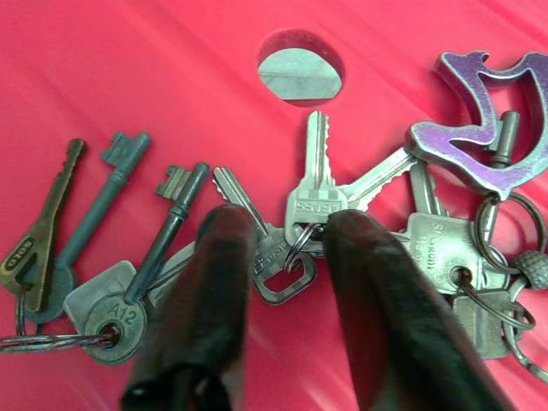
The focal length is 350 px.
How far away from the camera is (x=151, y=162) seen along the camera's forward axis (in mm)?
117

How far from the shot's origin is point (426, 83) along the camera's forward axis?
12.1cm

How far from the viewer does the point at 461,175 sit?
10.7cm

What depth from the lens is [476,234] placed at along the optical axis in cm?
10.5

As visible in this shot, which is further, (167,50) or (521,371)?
(167,50)

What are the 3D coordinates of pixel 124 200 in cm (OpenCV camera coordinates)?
(-5.0, -0.2, 11.5)

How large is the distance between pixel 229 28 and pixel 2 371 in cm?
13.6

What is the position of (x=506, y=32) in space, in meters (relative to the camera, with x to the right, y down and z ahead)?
(0.086, -0.064, 0.124)

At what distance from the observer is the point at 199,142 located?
0.118 meters

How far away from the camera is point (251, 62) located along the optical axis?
4.92 inches

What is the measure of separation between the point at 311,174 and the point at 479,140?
5.5cm

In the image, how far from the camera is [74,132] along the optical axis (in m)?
0.119

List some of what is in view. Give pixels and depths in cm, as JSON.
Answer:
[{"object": "purple carabiner", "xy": [479, 112], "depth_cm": 11.2}]

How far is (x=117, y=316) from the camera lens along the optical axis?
0.103 metres

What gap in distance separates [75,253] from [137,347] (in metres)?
0.036

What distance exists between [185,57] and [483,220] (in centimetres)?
11.6
